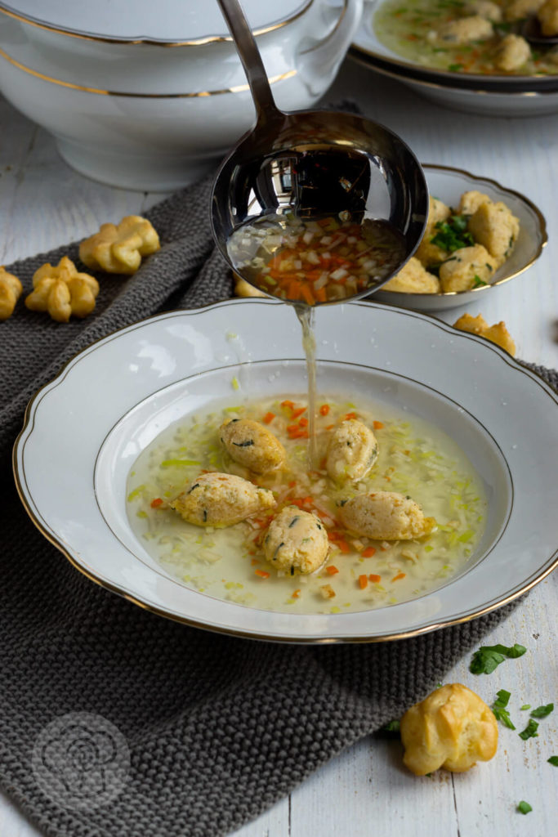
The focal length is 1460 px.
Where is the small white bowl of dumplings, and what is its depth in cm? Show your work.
Location: (467, 242)
Edges: (390, 304), (523, 195)
Apparent size = √((523 − 390)² + (304 − 195)²) = 172 px
Actual size ≈ 8.4 cm
Distance from the camera = focal length × actual size ÷ apparent size = 1460 × 8.4 ÷ 172 = 71.3 cm
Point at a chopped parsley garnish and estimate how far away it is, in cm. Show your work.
Location: (493, 657)
Edges: (469, 666), (524, 646)
Apparent size = √((524 − 469)² + (666 − 646)²) = 59 px
Actual size ≈ 2.2 cm
Distance from the camera = focal length × actual size ÷ apparent size = 1460 × 2.2 ÷ 59 = 54.4 cm
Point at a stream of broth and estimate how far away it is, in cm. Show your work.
Location: (310, 373)
Edges: (304, 305), (314, 467)
Apparent size = √((314 − 304)² + (467 − 305)²) = 162 px
Actual size ≈ 6.8 cm
Distance from the camera = focal length × actual size ÷ apparent size = 1460 × 6.8 ÷ 162 = 61.3 cm
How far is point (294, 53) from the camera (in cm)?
73.6
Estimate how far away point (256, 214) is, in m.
0.612
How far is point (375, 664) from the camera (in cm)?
53.8
